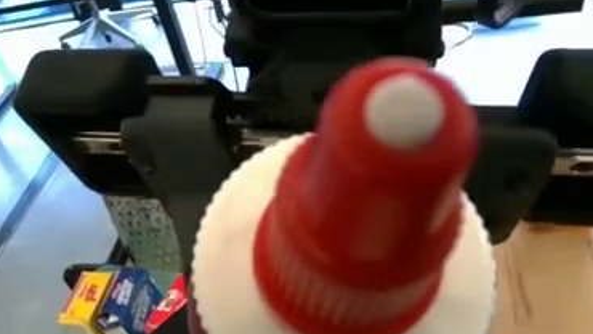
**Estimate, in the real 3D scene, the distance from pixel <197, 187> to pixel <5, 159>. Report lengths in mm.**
About 2861 millimeters, straight-line.

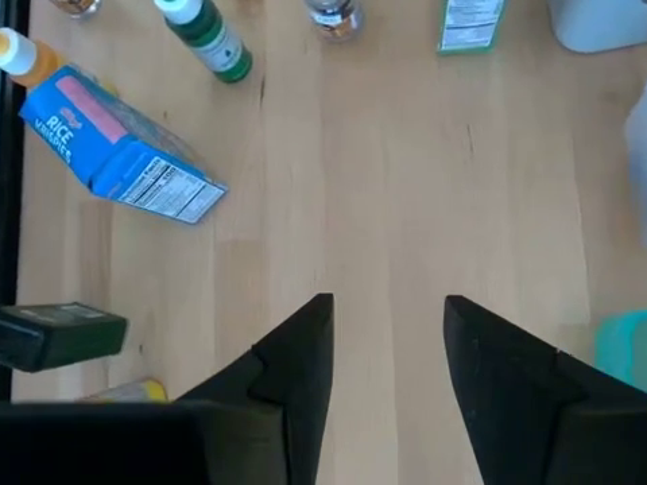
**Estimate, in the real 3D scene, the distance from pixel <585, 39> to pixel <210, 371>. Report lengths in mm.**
About 373 millimeters, straight-line.

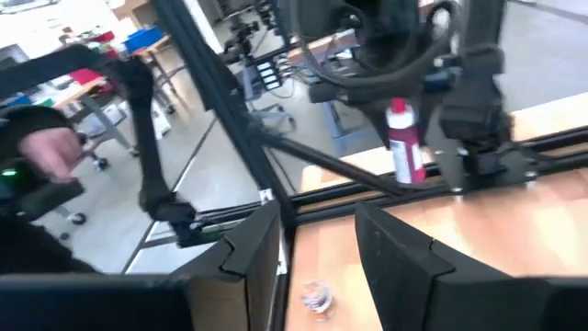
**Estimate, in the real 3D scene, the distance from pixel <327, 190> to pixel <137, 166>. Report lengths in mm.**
About 3575 millimeters, straight-line.

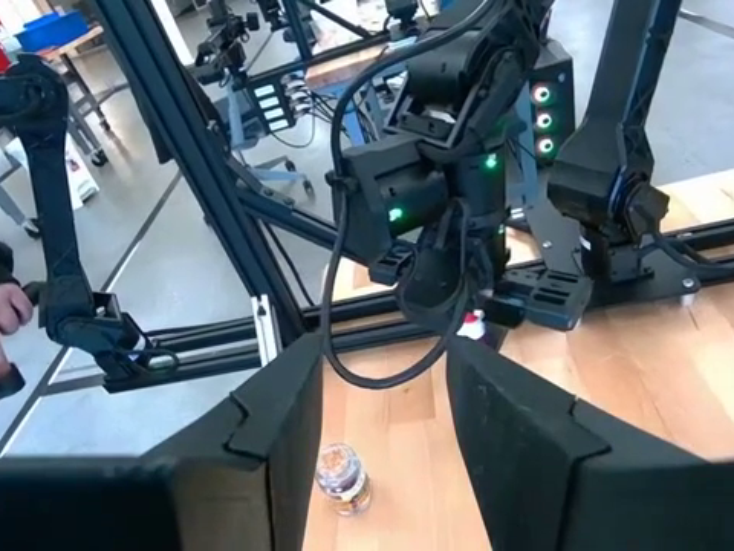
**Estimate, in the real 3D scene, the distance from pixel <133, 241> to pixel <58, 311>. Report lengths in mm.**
About 2748 millimeters, straight-line.

